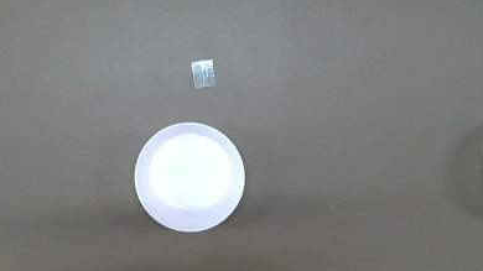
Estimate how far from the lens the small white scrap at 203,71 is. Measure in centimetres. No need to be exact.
approximately 55 centimetres
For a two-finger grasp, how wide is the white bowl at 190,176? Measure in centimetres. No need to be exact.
approximately 13 centimetres
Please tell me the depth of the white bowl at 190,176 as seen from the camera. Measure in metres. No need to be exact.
approximately 0.56 metres
